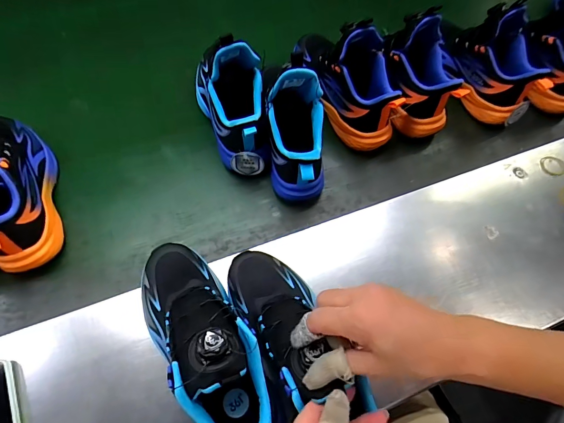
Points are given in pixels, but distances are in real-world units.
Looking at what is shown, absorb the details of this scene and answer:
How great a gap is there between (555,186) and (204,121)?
0.57 meters

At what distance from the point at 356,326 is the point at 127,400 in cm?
28.8

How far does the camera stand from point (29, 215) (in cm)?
42.5

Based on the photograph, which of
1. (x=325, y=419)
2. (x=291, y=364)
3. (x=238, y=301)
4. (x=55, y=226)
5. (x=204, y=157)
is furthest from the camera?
(x=204, y=157)

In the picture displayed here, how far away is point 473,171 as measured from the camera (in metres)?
0.56

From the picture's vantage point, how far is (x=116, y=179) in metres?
0.53

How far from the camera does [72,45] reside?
0.65m

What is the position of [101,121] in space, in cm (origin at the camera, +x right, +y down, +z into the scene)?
(-29.7, -14.8, 56.9)

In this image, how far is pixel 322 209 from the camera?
526 mm

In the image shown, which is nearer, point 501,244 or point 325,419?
point 325,419

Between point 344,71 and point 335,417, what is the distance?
0.44m

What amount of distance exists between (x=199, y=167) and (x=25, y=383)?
34.7 centimetres

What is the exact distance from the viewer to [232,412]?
0.35 meters

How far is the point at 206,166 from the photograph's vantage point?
0.55 meters

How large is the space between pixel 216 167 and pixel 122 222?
0.16m

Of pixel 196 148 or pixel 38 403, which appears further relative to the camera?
pixel 196 148

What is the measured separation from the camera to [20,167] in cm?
45.1

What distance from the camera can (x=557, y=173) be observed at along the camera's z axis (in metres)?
0.56

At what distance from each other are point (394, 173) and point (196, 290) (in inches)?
14.55

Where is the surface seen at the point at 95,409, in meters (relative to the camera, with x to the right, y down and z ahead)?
(-0.207, 0.221, 0.385)

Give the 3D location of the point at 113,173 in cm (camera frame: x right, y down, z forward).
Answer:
(-25.8, -5.8, 53.0)

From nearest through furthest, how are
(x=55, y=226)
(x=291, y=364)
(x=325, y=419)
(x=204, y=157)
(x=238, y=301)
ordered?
(x=325, y=419), (x=291, y=364), (x=238, y=301), (x=55, y=226), (x=204, y=157)
